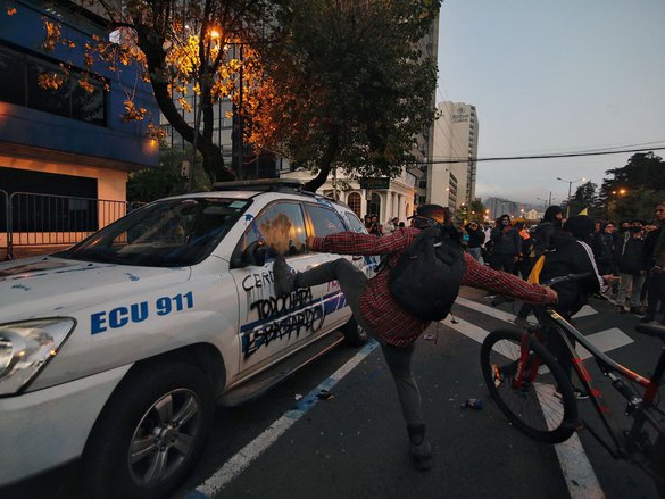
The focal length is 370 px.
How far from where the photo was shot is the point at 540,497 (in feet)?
7.62

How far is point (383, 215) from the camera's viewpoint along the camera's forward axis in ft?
127

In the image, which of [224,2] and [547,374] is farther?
[224,2]

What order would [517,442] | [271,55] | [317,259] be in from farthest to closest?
[271,55] > [317,259] > [517,442]

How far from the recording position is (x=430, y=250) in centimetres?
232

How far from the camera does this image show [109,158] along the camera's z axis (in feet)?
45.8

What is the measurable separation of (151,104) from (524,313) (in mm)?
16582

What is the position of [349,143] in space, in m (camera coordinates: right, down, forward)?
(0.46, -2.90, 10.11)

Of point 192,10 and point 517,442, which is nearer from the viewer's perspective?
point 517,442

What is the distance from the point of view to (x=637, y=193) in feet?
158

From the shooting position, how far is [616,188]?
59.9 m

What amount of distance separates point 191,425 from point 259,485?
1.85 ft

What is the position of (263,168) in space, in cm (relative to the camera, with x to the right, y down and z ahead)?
(-608, -705, 3207)

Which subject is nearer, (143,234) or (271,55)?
(143,234)

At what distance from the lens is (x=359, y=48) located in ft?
28.2

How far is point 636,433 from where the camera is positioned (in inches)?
88.4

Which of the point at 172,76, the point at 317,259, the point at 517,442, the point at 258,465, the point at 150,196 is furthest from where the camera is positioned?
the point at 150,196

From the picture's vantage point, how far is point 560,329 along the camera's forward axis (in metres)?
2.93

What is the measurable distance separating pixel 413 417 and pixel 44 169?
1556 centimetres

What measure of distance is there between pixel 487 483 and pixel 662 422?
105cm

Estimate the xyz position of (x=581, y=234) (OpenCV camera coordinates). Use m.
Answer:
(2.37, -0.14, 3.57)

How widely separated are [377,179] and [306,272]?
957 centimetres

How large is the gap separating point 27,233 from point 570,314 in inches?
335
